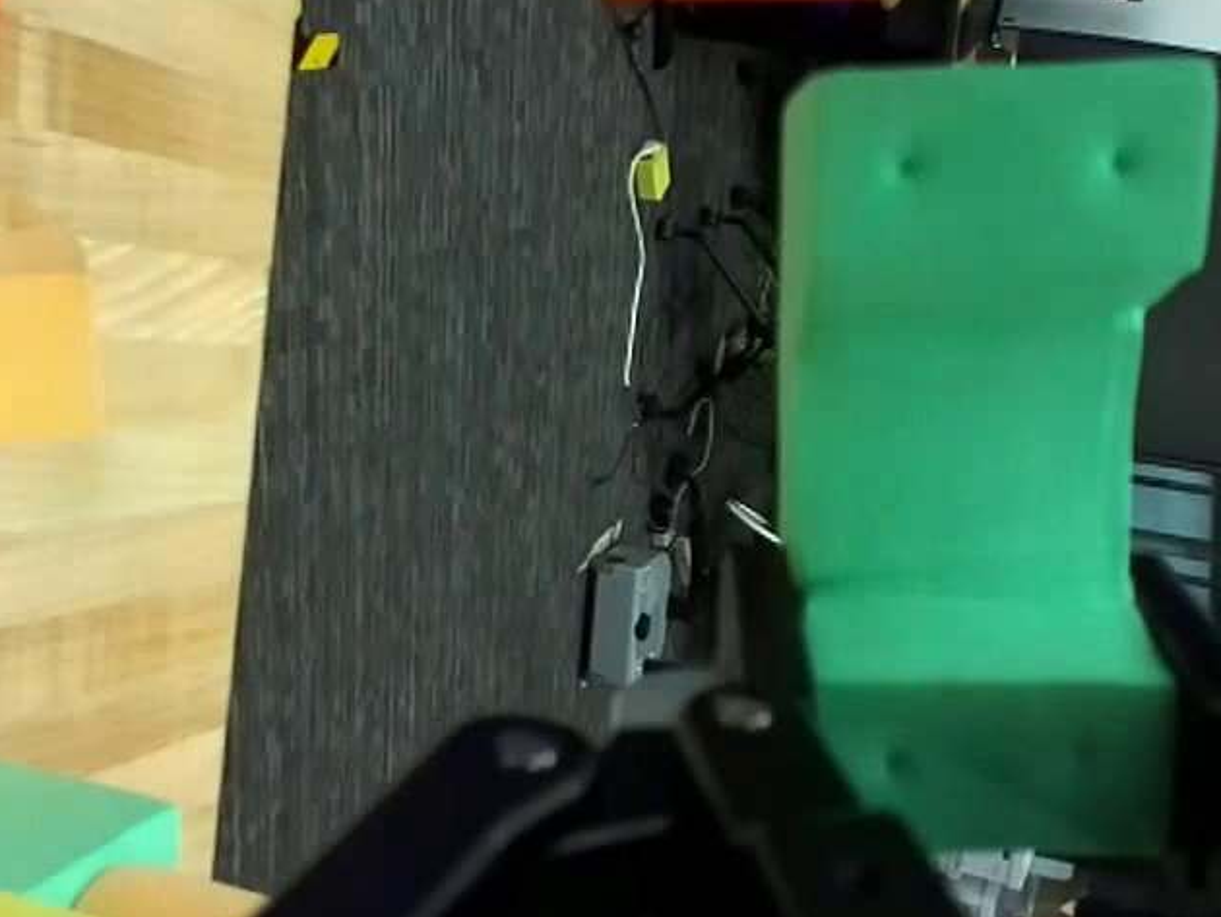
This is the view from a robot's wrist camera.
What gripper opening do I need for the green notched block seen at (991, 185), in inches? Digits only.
1.5
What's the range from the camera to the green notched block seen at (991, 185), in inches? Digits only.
5.5
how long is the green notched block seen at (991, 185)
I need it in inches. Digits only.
3.1
